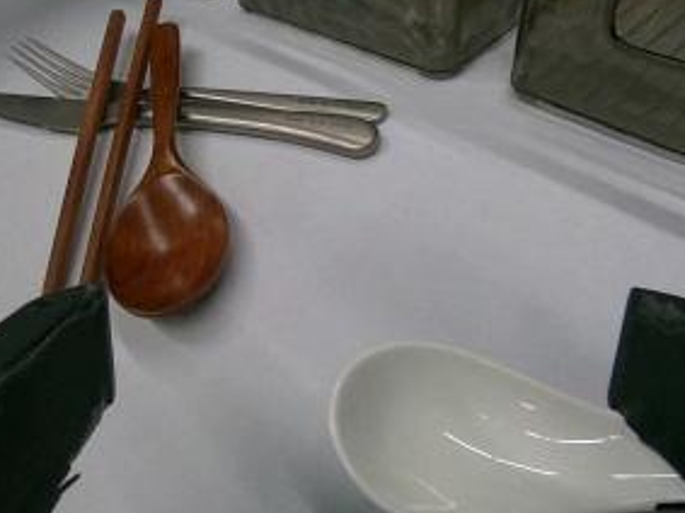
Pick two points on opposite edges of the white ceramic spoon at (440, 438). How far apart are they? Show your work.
Real size ≈ 6.3 cm
Edge pixels: (335, 396), (624, 512)
Size in pixels = √((624 - 335)² + (512 - 396)²) = 311 px
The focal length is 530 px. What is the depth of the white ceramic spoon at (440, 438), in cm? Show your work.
Distance from the camera = focal length × real size / size in pixels = 530 × 6.3 / 311 = 10.7 cm
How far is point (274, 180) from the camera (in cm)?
20.1
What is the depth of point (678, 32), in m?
0.213
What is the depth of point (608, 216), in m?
0.162
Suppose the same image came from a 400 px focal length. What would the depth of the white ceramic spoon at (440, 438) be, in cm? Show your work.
Distance from the camera = focal length × real size / size in pixels = 400 × 6.3 / 311 = 8.1 cm
